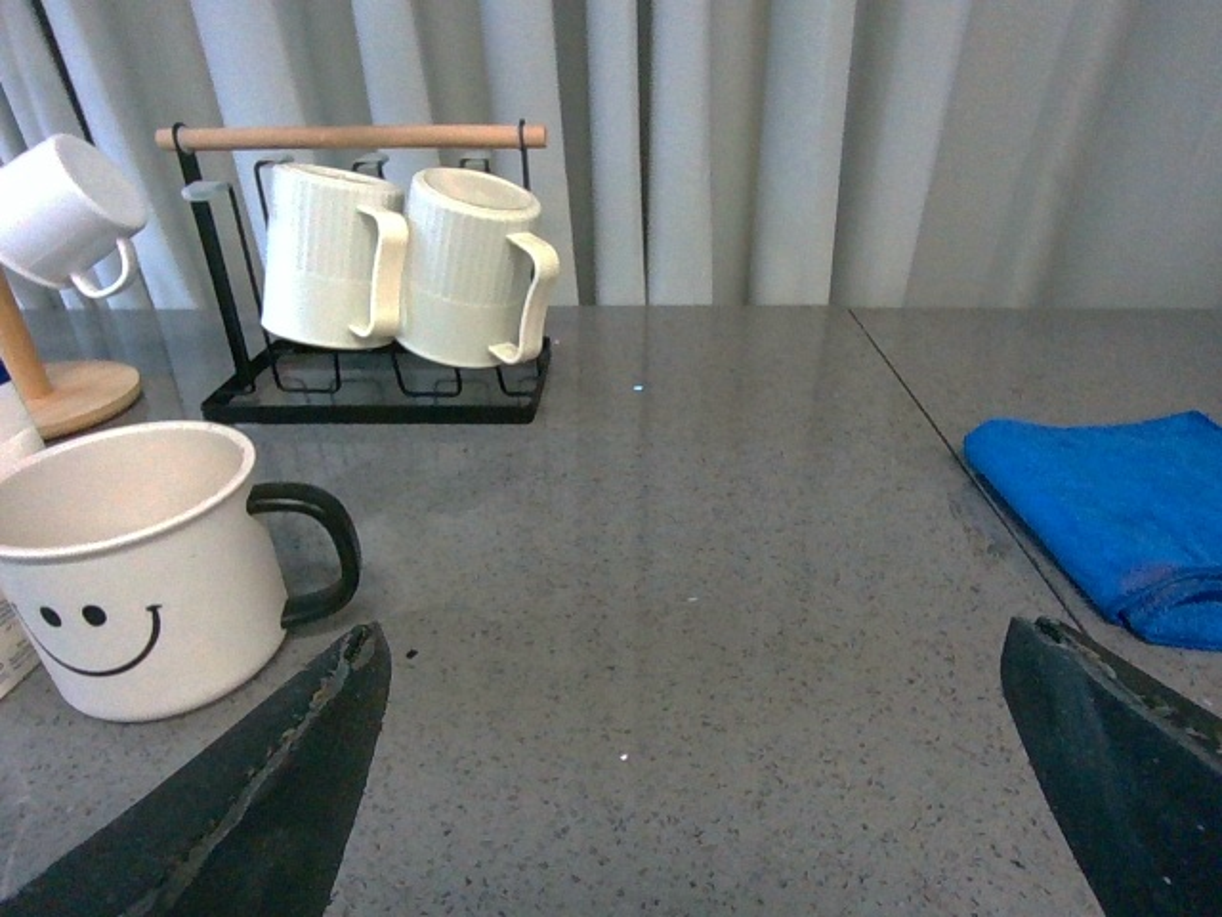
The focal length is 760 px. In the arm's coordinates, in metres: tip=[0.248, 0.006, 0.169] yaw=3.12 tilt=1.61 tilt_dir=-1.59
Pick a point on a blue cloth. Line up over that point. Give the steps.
Blue cloth: at (1117, 507)
Spot straight below the gripper: below the image
Gap right in the image ≈ 0.241 m
Gap up in the image ≈ 0.246 m
Image right, in the arm's axes = (cos(yaw), sin(yaw)) = (cos(3.12), sin(3.12)) = (-1.000, 0.022)
Image up, in the arm's axes = (-sin(yaw), cos(yaw)) = (-0.022, -1.000)
Move = gap right * image right + gap up * image up = 0.241 * (-1.000, 0.022) + 0.246 * (-0.022, -1.000) = (-0.246, -0.241) m
Target = tip + move = (0.248, 0.006) + (-0.246, -0.241) = (0.002, -0.235) m
Distance to move = sqrt((-0.246)^2 + (-0.241)^2) = 0.344 m
Lined up to begin with (within 0.02 m)? 0.344 >= 0.02, so no
